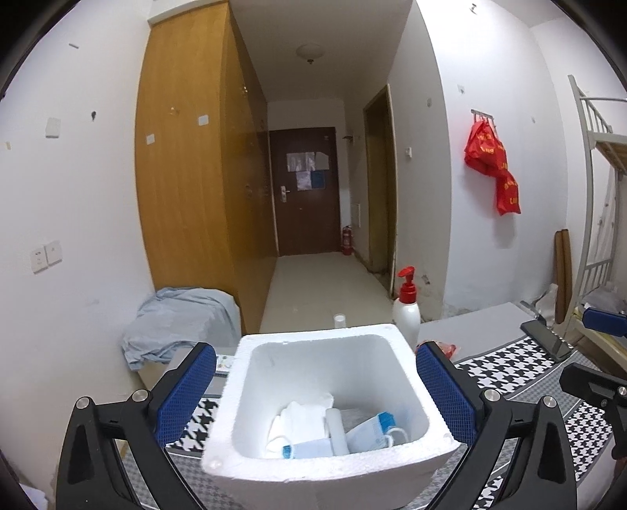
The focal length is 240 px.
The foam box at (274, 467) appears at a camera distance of 11.5 centimeters.
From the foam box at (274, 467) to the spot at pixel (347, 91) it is 393.0 centimeters.
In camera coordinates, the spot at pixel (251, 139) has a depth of 196.7 centimeters.
